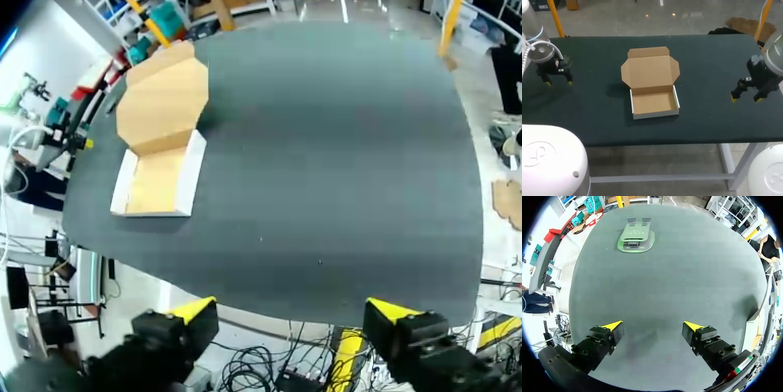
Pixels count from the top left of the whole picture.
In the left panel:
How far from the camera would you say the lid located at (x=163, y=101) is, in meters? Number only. 0.350
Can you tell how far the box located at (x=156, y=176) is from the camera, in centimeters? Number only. 39.7
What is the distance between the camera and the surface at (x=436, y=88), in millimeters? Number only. 284
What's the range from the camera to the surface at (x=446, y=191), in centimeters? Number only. 23.1
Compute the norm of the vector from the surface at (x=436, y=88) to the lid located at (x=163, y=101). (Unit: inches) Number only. 21.2
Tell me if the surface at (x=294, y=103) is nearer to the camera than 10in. Nope
